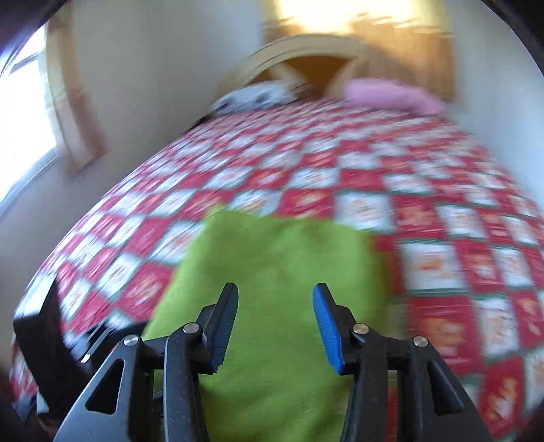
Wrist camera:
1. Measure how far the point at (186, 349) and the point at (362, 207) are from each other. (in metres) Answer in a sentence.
From the point at (186, 349) to the point at (362, 207) it is 0.306 metres.
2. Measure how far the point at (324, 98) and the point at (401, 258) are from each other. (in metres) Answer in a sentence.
From the point at (324, 98) to the point at (401, 258) it is 1.473 metres.
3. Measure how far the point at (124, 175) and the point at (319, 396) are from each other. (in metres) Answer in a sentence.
From the point at (124, 175) to the point at (319, 396) it is 1.850 metres.
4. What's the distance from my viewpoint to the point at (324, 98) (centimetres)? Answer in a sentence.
Relative to the camera, the point at (324, 98) sits at a depth of 126.1 centimetres.
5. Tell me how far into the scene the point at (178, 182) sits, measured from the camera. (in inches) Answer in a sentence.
Looking through the camera, the point at (178, 182) is about 19.5 inches away.
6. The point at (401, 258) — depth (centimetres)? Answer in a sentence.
The z-distance from the camera to the point at (401, 258) is 22.4 centimetres.
